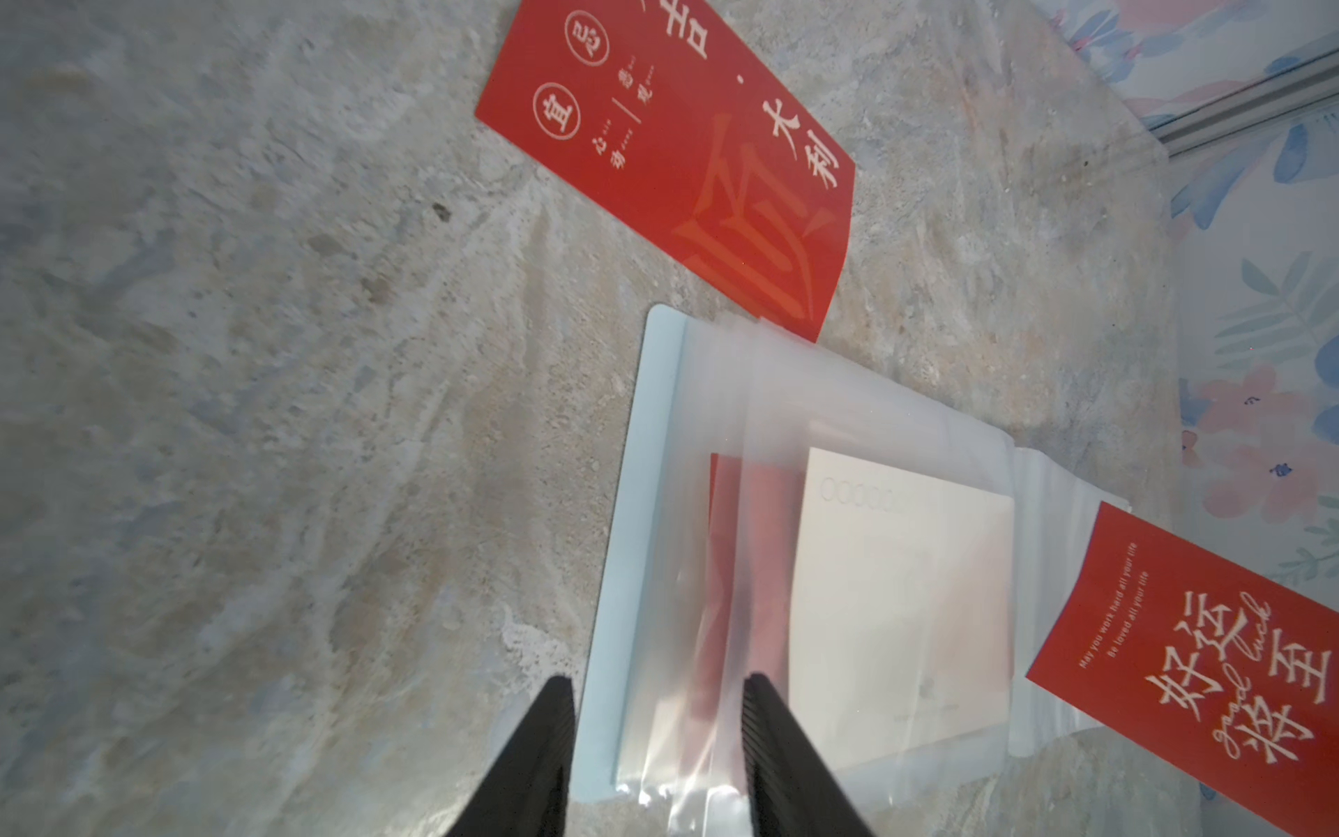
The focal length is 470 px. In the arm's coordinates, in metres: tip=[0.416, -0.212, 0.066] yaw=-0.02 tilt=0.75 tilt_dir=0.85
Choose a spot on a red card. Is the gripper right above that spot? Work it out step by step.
Red card: at (630, 91)
Going straight down, the gripper lands at: (573, 623)
Gap right in the picture ≈ 0.014 m
Gap up in the picture ≈ 0.154 m
Picture right, in the arm's axes = (cos(yaw), sin(yaw)) = (cos(-0.02), sin(-0.02)) = (1.000, -0.020)
Picture up, in the arm's axes = (-sin(yaw), cos(yaw)) = (0.020, 1.000)
Move = gap right * picture right + gap up * picture up = 0.014 * (1.000, -0.020) + 0.154 * (0.020, 1.000) = (0.017, 0.154) m
Target = tip + move = (0.416, -0.212) + (0.017, 0.154) = (0.433, -0.058) m
Distance to move = sqrt(0.017^2 + 0.154^2) = 0.155 m
Lined up (within 0.02 m)? 0.155 >= 0.02, so no
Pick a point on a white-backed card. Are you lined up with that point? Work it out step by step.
White-backed card: at (904, 553)
Going straight down, the gripper lands at: (573, 623)
Gap right in the picture ≈ 0.118 m
Gap up in the picture ≈ 0.011 m
Picture right, in the arm's axes = (cos(yaw), sin(yaw)) = (cos(-0.02), sin(-0.02)) = (1.000, -0.020)
Picture up, in the arm's axes = (-sin(yaw), cos(yaw)) = (0.020, 1.000)
Move = gap right * picture right + gap up * picture up = 0.118 * (1.000, -0.020) + 0.011 * (0.020, 1.000) = (0.118, 0.009) m
Target = tip + move = (0.416, -0.212) + (0.118, 0.009) = (0.534, -0.203) m
Distance to move = sqrt(0.118^2 + 0.009^2) = 0.118 m
Lined up (within 0.02 m)? 0.118 >= 0.02, so no
